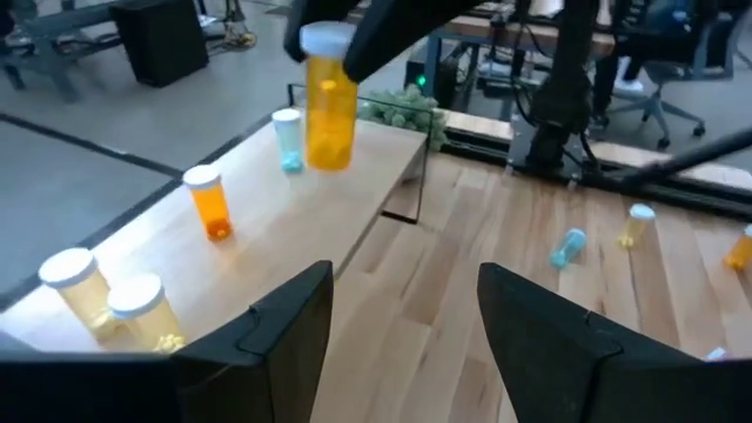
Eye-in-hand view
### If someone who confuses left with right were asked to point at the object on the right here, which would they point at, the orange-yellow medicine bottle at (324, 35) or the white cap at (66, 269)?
the white cap

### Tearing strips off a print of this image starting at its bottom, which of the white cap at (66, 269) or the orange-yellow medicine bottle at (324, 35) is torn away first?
the white cap

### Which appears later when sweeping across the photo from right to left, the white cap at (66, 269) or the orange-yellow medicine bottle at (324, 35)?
the white cap

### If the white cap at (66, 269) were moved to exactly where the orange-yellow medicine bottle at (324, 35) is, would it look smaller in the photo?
no

